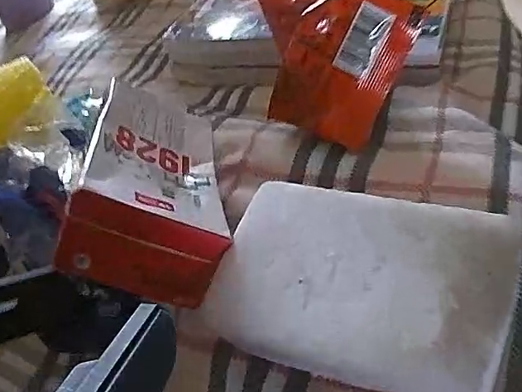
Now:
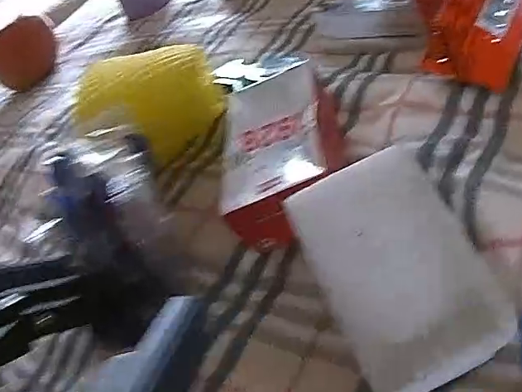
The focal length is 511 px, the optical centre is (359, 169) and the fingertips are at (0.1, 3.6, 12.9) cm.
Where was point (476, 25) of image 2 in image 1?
[333, 64]
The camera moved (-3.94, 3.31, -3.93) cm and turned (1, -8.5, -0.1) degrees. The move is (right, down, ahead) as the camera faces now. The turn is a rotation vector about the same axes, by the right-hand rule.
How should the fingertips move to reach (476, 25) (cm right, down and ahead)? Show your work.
Same point in image 1: (333, 64)
Lens distortion: too large to triangulate
Estimated depth ≈ 24.4 cm
Right of the camera ≈ 5.9 cm
Down from the camera ≈ -7.2 cm
Offset = (right, down, depth) − fingertips = (5.9, -7.2, 24.4) − (0.1, 3.6, 12.9) = (5.8, -10.8, 11.5) cm
Between the fingers? no
